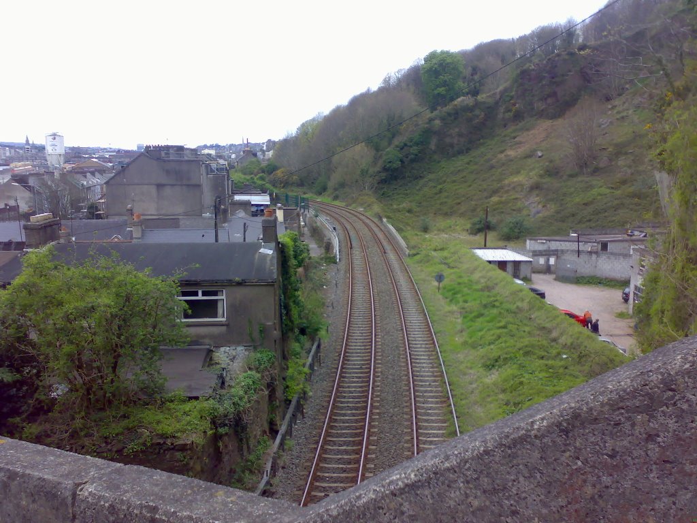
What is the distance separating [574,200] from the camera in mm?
47656

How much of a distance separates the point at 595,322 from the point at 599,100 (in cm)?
4925

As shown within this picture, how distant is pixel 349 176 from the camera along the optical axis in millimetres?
61844

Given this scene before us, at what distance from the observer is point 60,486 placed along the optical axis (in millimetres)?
2445

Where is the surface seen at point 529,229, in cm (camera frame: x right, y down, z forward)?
(1467, -261, 4434)

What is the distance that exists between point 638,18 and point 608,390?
7604 centimetres

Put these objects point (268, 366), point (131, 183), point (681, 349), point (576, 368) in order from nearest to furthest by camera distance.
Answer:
1. point (681, 349)
2. point (268, 366)
3. point (576, 368)
4. point (131, 183)

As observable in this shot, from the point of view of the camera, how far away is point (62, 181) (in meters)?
49.1

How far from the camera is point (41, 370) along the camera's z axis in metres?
7.64

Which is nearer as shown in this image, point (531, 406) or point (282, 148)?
point (531, 406)

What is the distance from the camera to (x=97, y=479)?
2.48 m

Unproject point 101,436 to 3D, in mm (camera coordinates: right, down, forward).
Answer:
(-3284, 2317, 7277)

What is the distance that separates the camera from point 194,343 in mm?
12023

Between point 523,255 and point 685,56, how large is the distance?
20759mm

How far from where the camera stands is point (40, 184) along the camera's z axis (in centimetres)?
4522

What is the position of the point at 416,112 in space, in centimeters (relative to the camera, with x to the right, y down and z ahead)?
(855, -1879, 6925)

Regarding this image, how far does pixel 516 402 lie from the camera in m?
12.6

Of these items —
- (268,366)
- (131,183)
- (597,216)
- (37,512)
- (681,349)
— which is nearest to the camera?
(681,349)

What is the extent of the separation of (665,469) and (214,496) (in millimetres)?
1709

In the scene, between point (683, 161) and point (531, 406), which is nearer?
point (531, 406)

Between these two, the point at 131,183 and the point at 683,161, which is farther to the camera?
the point at 131,183

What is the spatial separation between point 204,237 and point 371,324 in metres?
6.80

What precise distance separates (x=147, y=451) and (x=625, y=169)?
5117 cm
